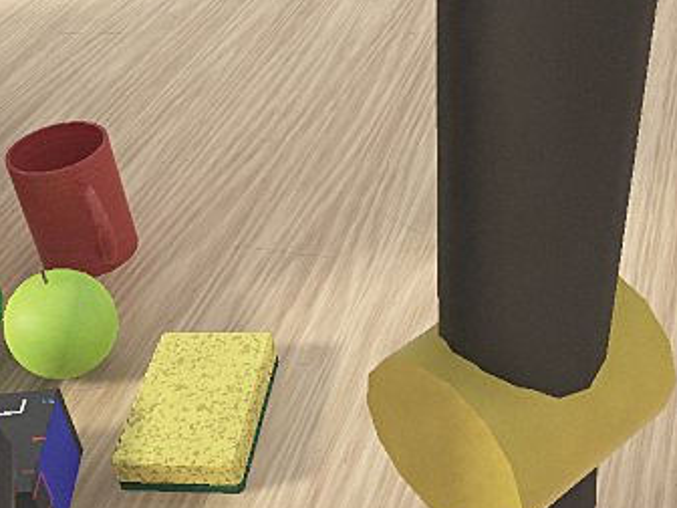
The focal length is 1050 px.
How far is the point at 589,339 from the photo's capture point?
34.1 centimetres

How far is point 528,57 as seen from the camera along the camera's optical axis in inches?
10.71

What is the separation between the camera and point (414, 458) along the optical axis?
386 millimetres

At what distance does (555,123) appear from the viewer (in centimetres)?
28.3

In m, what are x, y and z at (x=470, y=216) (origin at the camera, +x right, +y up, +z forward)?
(0.039, 0.011, 0.313)

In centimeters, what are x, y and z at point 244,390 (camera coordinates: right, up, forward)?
(-5.3, -7.8, 59.4)

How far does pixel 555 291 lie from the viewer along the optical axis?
1.051 feet

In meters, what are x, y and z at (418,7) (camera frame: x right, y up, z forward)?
(0.078, 0.244, 1.065)

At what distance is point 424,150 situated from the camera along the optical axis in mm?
835

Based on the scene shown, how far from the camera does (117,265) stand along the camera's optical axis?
0.756m

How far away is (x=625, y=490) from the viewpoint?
534 mm

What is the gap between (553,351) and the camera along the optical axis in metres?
0.337
